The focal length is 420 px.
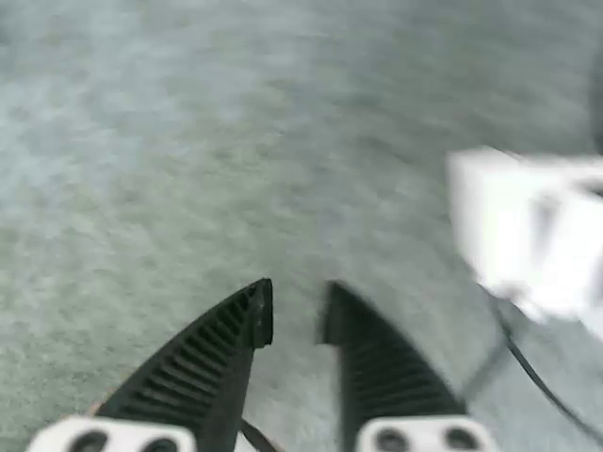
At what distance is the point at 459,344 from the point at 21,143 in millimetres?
223

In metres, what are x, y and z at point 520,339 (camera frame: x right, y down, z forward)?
(0.107, 0.058, 0.217)

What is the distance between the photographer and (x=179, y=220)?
0.192m

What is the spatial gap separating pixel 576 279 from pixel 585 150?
2.25 inches

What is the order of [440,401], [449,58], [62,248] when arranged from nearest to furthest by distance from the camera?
[440,401] → [449,58] → [62,248]

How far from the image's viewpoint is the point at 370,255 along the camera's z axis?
20.0cm

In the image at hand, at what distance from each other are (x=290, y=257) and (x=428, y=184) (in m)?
0.071

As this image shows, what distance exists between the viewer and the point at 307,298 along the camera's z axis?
206 millimetres

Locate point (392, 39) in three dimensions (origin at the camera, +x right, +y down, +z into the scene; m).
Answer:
(0.033, -0.075, 0.171)

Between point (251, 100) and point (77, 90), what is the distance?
0.231ft

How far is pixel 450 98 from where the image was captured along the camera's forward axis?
179 millimetres

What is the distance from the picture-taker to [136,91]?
175mm

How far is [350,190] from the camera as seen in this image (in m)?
0.190

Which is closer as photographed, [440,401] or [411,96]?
[440,401]

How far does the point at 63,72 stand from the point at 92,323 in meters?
0.115

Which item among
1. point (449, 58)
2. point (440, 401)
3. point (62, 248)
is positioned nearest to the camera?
point (440, 401)

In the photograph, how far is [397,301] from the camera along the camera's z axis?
0.208 metres

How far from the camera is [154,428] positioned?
0.072 metres

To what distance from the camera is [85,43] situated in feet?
0.553

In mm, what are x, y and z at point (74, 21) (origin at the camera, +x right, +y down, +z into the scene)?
(-92, -80, 166)

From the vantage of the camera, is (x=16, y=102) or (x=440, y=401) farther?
(x=16, y=102)
